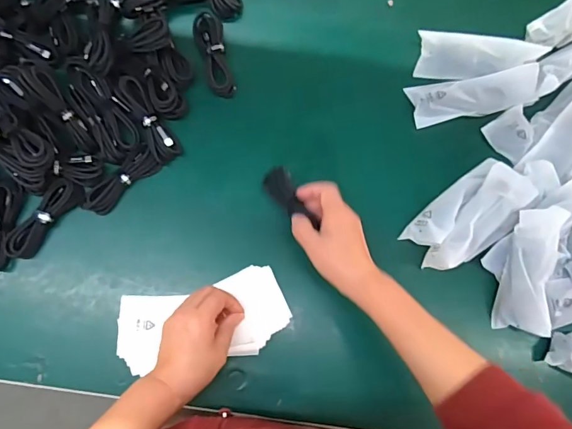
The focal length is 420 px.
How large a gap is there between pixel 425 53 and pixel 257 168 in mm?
267

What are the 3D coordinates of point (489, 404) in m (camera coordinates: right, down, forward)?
(0.164, 0.155, 0.347)

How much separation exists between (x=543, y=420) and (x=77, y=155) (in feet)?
1.761

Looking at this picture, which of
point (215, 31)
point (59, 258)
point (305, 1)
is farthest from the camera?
point (305, 1)

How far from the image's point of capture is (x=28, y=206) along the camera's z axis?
0.500m

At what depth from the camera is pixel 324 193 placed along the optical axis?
0.477 metres

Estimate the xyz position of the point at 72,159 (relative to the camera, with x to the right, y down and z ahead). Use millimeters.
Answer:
(-259, -67, 496)

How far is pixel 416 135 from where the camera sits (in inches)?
22.20

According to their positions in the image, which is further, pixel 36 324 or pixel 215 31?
pixel 215 31

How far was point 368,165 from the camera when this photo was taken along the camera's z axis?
1.789ft

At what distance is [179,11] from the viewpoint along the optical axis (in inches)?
22.66

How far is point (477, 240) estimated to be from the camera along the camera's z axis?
0.514 metres

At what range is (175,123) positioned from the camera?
1.768 ft

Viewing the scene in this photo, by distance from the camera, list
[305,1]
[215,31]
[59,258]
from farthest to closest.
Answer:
1. [305,1]
2. [215,31]
3. [59,258]

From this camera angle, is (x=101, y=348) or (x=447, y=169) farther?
(x=447, y=169)

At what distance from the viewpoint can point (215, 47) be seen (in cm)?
54.9

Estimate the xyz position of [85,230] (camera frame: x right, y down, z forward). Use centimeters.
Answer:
(-24.8, 2.0, 50.3)

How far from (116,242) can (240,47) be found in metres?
0.303

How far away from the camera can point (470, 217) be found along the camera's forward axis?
51.0cm

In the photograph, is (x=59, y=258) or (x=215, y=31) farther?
(x=215, y=31)

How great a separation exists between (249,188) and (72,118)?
0.231m

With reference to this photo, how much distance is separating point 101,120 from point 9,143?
0.105 metres

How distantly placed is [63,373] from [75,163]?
253 mm
